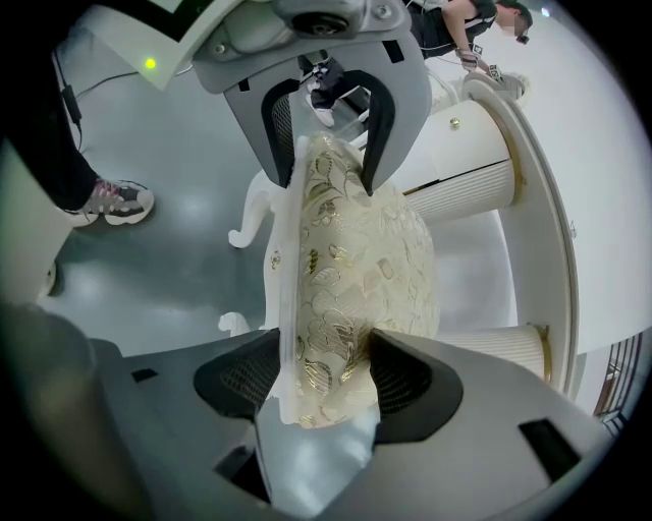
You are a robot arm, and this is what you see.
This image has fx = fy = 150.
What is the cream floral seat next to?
A white desk
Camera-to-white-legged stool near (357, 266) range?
9.6 cm.
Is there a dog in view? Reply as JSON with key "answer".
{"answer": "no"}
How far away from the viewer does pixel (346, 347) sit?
8.2 cm.
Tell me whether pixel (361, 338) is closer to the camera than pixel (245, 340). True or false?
False.
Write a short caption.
Gripper jaws surround a cream, leaf-patterned upholstered seat beside a white desk, with people nearby.
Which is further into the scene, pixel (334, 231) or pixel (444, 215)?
Pixel (444, 215).
